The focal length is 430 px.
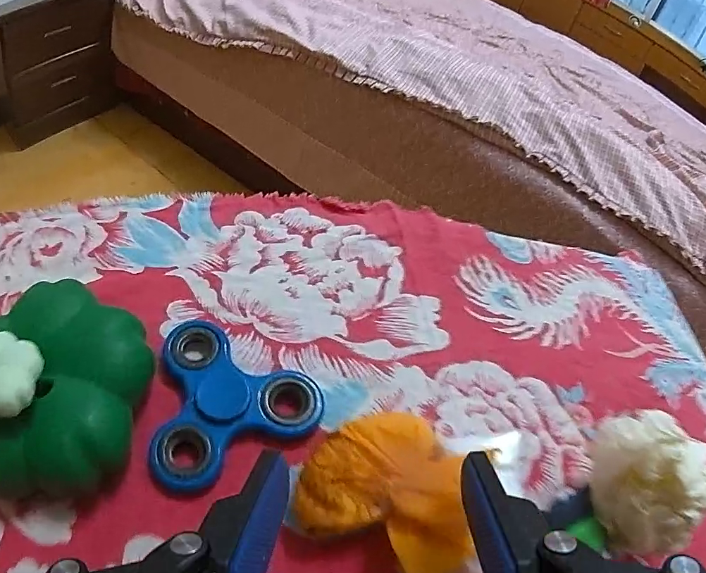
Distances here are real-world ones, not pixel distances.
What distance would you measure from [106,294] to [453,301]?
18.0cm

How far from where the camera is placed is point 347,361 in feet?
0.624

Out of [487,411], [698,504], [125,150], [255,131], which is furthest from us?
[125,150]

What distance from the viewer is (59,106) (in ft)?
3.754

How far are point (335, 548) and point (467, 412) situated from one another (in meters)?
0.086

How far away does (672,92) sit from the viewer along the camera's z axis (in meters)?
1.993

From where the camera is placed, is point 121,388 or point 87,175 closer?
point 121,388

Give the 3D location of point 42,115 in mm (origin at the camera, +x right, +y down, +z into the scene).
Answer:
(-1049, -623, 1111)

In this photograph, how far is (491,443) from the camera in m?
0.162

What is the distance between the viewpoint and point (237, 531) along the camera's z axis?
0.077 meters

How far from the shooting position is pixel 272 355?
0.185m

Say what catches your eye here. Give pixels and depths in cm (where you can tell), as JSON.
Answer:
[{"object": "cream crumpled paper ball", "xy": [653, 483], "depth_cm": 12.1}, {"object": "green clover toy", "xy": [61, 391], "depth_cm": 12.4}, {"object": "blue fidget spinner", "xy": [230, 404], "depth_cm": 15.4}, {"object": "orange crumpled wrapper", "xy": [378, 483], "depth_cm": 13.2}, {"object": "bed", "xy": [454, 74], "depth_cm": 71.3}, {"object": "small white slip", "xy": [501, 444]}]

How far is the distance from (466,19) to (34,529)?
5.212 ft

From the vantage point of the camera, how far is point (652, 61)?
199.2 cm

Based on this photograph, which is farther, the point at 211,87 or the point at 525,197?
the point at 211,87

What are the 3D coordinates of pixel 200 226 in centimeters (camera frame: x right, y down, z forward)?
(-8.4, -3.5, 23.0)

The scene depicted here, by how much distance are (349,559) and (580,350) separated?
0.581 ft

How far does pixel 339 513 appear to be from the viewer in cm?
12.6
